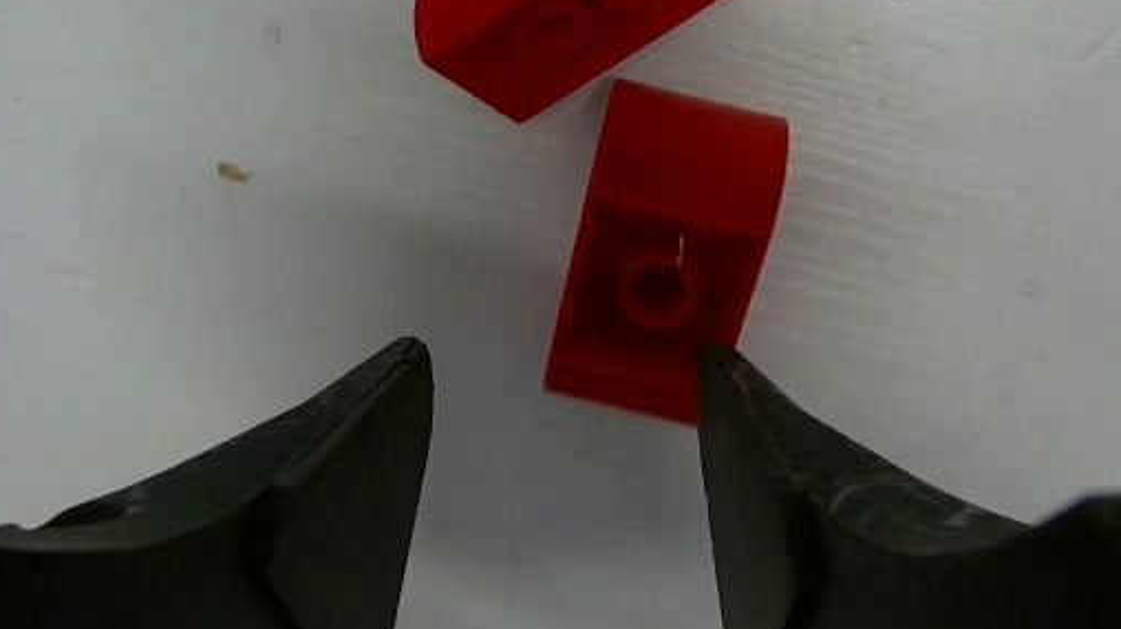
### How much is the width of the small red brick?
~3 centimetres

### What size is the small red brick along its longest edge?
~6 centimetres

